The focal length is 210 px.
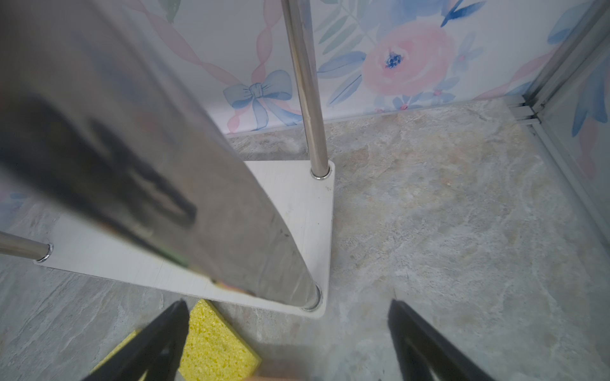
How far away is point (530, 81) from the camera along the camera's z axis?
0.365 metres

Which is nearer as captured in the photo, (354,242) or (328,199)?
(328,199)

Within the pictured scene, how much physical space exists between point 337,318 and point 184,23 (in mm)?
470

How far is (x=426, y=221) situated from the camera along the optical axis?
1.049 feet

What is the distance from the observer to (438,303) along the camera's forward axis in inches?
10.67

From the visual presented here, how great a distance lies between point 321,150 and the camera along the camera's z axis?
27.4 centimetres

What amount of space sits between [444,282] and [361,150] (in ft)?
0.770

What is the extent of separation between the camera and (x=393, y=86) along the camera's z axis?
0.393m

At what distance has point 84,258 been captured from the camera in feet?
1.122

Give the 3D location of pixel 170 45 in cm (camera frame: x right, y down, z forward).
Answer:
(-20.7, -23.2, 36.5)

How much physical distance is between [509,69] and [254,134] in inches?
18.53

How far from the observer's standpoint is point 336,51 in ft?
1.160

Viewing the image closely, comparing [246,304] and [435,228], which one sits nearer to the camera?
[246,304]

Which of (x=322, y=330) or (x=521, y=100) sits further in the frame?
(x=521, y=100)

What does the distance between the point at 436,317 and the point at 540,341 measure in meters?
0.100

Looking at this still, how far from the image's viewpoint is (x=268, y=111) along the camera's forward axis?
0.461m

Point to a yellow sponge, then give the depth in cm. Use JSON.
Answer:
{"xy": [211, 342], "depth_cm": 29.0}

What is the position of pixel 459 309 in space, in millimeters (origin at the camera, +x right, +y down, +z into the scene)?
(208, 137, 264)
